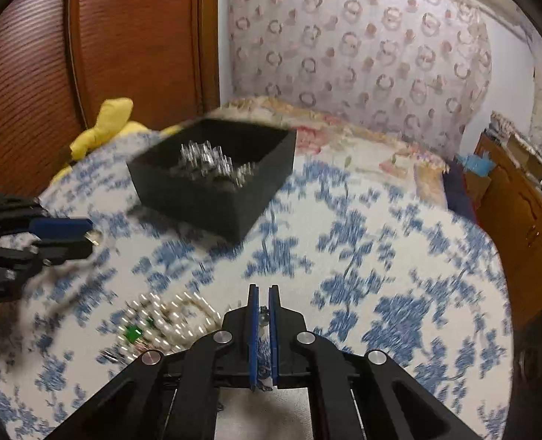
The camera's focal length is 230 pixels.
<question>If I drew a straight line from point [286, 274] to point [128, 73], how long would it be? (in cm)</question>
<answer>106.2</answer>
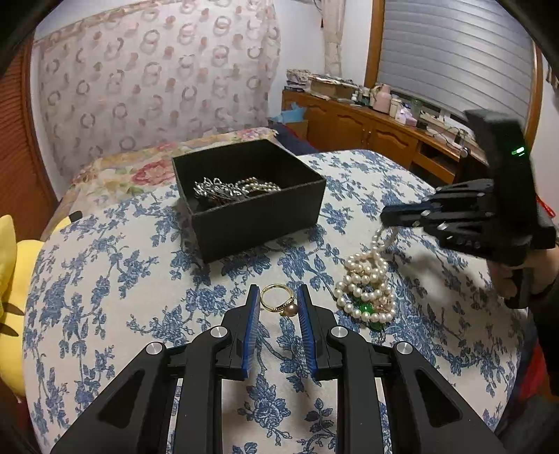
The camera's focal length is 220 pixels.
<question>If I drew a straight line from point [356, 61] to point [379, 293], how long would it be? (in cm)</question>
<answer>222.0</answer>
